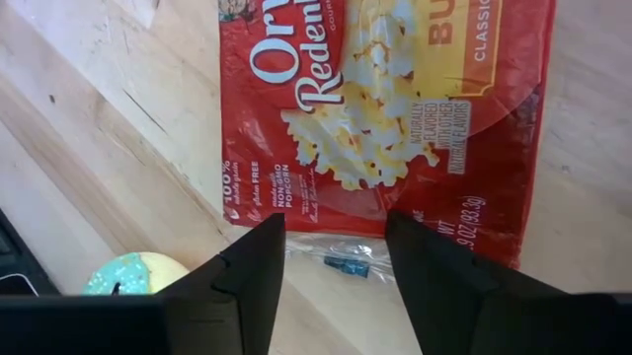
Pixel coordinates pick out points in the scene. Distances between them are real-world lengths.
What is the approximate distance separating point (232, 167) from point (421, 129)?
6.3cm

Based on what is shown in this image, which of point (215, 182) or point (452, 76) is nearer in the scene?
point (452, 76)

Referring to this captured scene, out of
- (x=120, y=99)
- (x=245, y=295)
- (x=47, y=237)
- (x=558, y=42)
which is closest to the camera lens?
(x=245, y=295)

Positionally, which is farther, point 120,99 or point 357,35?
point 120,99

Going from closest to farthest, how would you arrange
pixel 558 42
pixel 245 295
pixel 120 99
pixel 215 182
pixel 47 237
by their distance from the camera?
pixel 245 295 < pixel 558 42 < pixel 215 182 < pixel 120 99 < pixel 47 237

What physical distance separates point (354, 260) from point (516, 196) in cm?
5.8

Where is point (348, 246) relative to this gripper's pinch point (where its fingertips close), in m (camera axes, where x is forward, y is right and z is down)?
(0.010, 0.002, 0.007)

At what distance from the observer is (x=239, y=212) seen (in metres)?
0.12

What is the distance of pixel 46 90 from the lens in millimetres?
194

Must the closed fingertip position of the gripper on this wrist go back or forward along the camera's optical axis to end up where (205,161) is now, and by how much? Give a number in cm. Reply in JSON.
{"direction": "forward", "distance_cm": 3.6}

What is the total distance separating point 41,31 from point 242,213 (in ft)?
0.60

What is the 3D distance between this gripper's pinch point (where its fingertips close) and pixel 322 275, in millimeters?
27

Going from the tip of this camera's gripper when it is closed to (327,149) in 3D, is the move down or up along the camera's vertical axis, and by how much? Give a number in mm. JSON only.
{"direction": "up", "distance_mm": 27}

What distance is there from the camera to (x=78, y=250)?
0.20 metres

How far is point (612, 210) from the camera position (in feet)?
0.28

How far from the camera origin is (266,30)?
0.325ft

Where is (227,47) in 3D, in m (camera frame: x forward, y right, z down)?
(0.105, -0.028, -0.042)

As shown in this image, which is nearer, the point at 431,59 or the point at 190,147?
the point at 431,59

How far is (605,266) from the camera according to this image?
0.09 metres

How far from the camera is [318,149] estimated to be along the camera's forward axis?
10.0cm

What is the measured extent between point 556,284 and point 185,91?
0.513 ft

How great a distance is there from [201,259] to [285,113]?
3.60 inches

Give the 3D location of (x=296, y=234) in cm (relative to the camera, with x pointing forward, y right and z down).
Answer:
(12.8, -0.7, 2.3)

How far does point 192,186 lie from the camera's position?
15.1cm

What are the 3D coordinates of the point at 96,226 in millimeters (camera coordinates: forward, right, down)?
(189, -129, 29)

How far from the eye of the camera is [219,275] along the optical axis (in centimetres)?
6.5

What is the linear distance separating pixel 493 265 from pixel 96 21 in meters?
0.21
